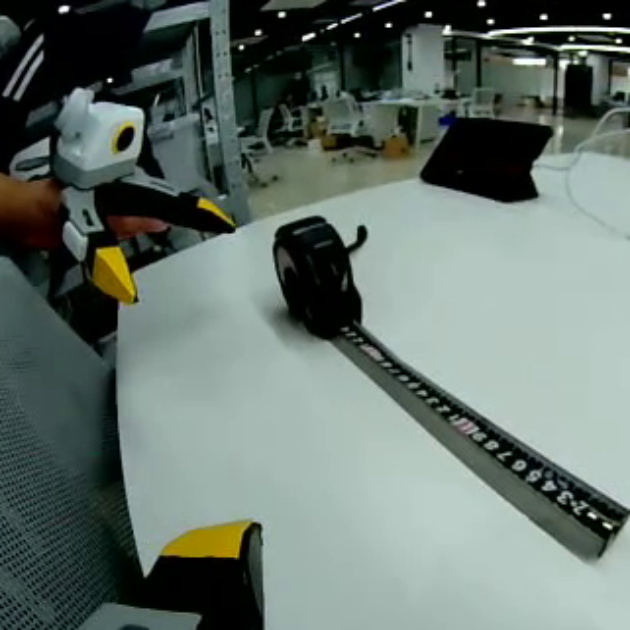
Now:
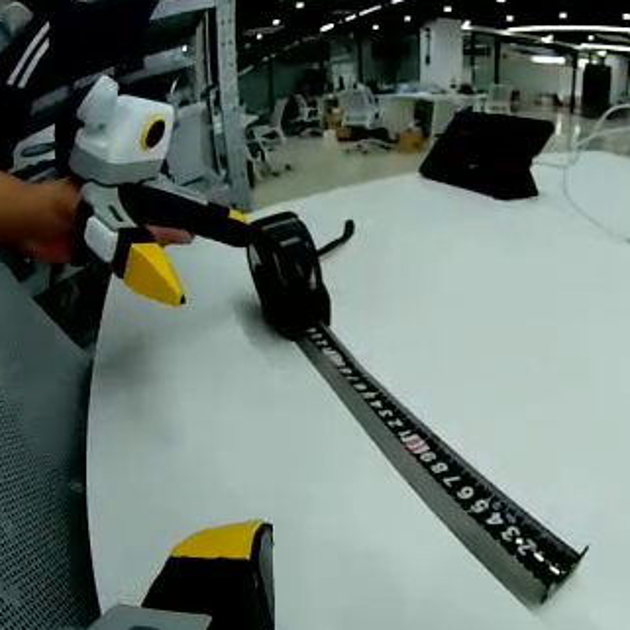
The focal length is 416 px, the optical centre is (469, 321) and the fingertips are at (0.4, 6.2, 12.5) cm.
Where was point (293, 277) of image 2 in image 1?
[327, 278]
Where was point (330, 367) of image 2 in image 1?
[370, 363]
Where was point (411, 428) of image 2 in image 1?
[458, 412]
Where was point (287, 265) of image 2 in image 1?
[321, 267]
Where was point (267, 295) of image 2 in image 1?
[297, 297]
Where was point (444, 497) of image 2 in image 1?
[501, 472]
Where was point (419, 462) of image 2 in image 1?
[472, 443]
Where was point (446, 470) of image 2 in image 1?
[498, 446]
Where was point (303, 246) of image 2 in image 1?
[336, 248]
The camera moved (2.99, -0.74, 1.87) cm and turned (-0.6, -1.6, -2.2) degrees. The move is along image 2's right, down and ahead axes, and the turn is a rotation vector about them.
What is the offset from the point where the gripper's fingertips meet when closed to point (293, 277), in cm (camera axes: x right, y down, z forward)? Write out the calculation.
In image 1: (327, 278)
Lens distortion: too large to triangulate
Depth by eye ≈ 28.3 cm
Right of the camera ≈ -12.9 cm
Down from the camera ≈ -3.2 cm
Offset = (right, down, depth) - fingertips = (-12.9, -3.2, 28.3) - (0.4, 6.2, 12.5) = (-13.3, -9.4, 15.8) cm
Would closing now pinch that exact spot? no
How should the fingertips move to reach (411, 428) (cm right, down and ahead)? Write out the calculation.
In image 1: (458, 412)
Lens distortion: small
Without the rotation = (458, 412) rotated by (0.6, 1.6, 2.2) degrees = (466, 407)
Shift in x = 466 - 411 = 55 px
Pixels from centre = 466 - 469 = -3 px
Depth = (focal length × move right - pixels from centre × move ahead) / shift = (416 × 2.99 - (-3) × 1.87) / 55 = (1243.84 - (-5.61)) / 55 = 1249.45 / 55 = 22.7 cm
Right of the camera ≈ -3.3 cm
Down from the camera ≈ 6.0 cm
Offset = (right, down, depth) - fingertips = (-3.3, 6.0, 22.7) - (0.4, 6.2, 12.5) = (-3.7, -0.2, 10.2) cm
Would closing now pinch that exact spot? no
